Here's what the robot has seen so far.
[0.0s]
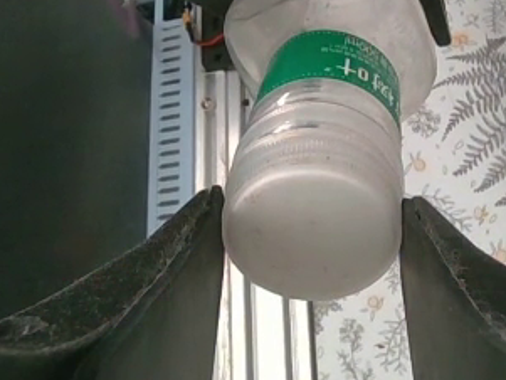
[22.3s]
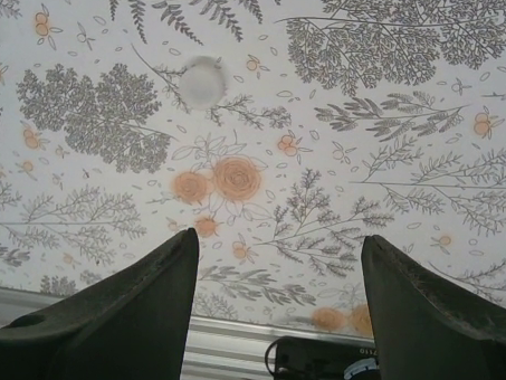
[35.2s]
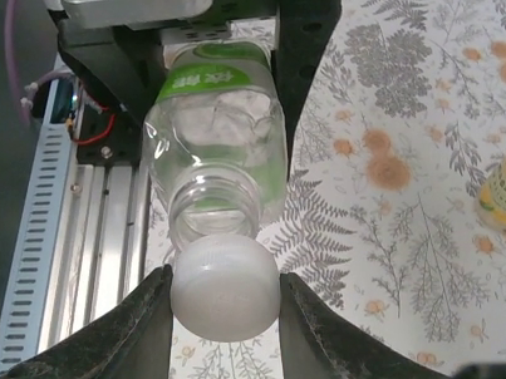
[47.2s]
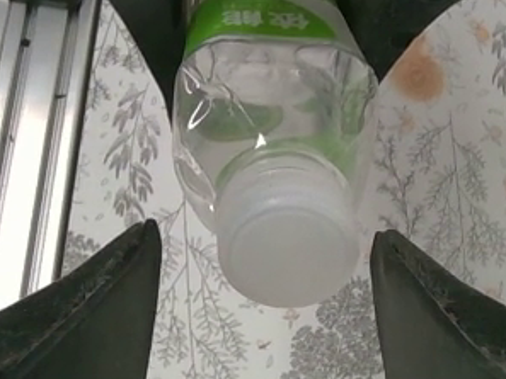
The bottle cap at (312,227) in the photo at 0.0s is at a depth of 13.9 centimeters.
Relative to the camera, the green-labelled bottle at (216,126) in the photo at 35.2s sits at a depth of 19.0 centimeters.
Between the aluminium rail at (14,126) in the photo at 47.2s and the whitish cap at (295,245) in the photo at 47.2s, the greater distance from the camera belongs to the aluminium rail.
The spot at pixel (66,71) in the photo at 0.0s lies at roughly 62.4 centimeters from the camera.
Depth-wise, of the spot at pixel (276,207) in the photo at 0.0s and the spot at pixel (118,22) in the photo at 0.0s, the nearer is the spot at pixel (276,207) in the photo at 0.0s.
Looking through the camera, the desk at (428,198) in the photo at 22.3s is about 34.1 centimeters away.
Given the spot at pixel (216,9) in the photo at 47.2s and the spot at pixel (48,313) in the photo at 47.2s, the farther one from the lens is the spot at pixel (216,9) in the photo at 47.2s.
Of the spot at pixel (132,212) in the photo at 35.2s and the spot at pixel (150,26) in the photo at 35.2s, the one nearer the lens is the spot at pixel (150,26) in the photo at 35.2s.
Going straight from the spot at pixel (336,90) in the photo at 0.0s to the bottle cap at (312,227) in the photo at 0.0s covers 3.6 centimeters.
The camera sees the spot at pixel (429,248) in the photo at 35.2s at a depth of 49.3 centimeters.
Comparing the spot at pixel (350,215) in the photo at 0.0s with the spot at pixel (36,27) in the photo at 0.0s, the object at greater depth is the spot at pixel (36,27) in the photo at 0.0s.
